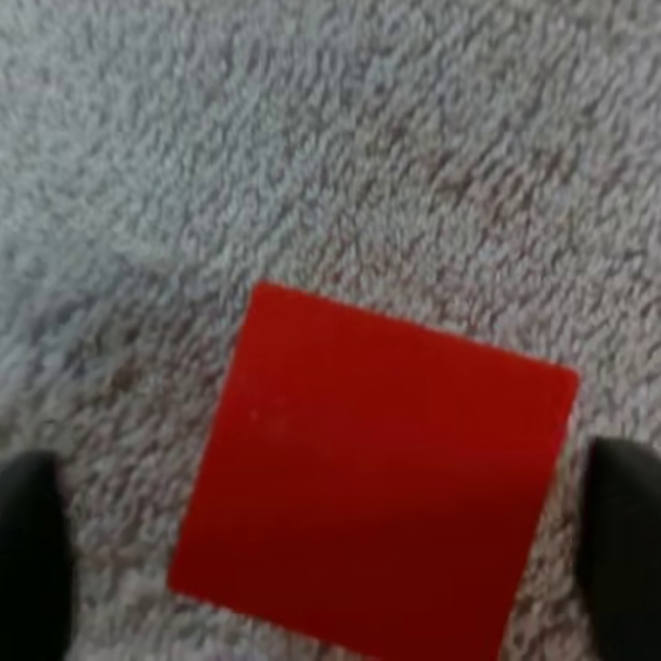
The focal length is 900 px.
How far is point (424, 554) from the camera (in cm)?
10.3
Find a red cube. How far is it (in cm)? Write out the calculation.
Position in the image: (379, 459)
Endpoints: (211, 434), (534, 532)
Size in pixels = sqrt((534 - 211)^2 + (532 - 434)^2) = 338 px
Physical size: about 3.9 cm
Depth = focal length * physical size / size in pixels = 900 * 3.9 / 338 = 10.4 cm
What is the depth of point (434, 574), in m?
0.103
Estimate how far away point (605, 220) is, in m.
0.136
